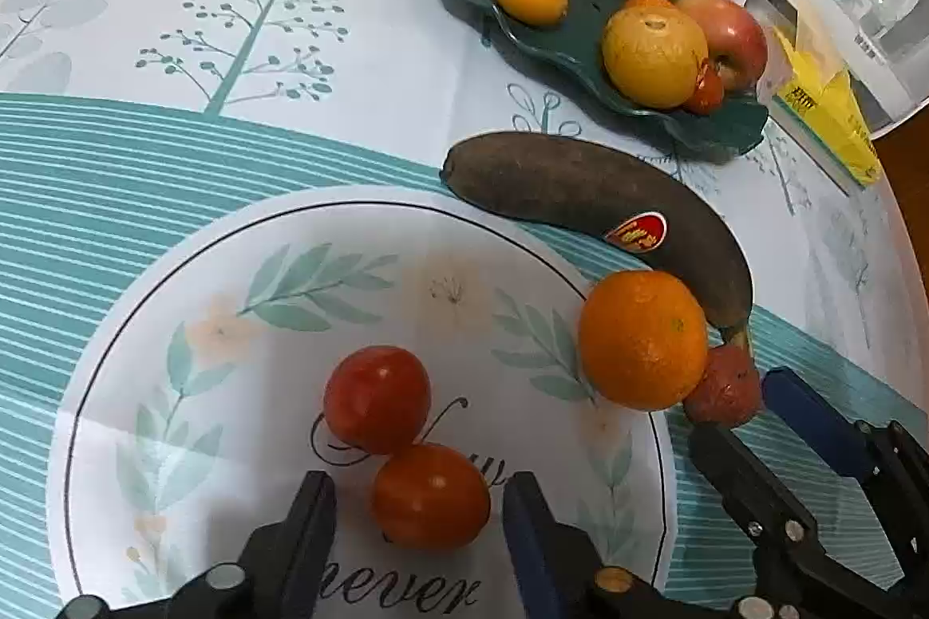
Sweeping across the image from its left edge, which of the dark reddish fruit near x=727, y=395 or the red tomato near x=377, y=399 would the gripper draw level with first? The red tomato
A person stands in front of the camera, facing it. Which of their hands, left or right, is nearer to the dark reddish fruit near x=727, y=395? Left
